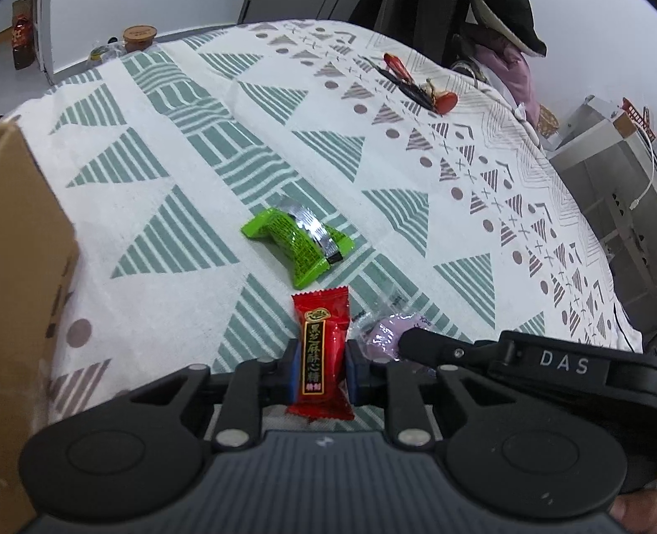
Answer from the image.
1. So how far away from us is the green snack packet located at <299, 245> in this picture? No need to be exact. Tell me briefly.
Roughly 18 centimetres from the viewpoint.
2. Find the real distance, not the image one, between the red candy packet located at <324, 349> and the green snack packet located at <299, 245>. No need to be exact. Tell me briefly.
Around 7 centimetres.
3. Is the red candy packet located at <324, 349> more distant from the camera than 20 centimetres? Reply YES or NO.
NO
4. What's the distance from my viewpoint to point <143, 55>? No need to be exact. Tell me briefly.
Roughly 24 centimetres from the viewpoint.
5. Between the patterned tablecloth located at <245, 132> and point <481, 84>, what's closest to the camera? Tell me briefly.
the patterned tablecloth located at <245, 132>
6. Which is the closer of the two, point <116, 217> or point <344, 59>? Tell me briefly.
Point <116, 217>, by the look of it.
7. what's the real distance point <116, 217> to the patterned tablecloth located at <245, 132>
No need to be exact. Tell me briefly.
approx 13 centimetres
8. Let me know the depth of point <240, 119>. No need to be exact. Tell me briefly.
Looks like 24 centimetres.
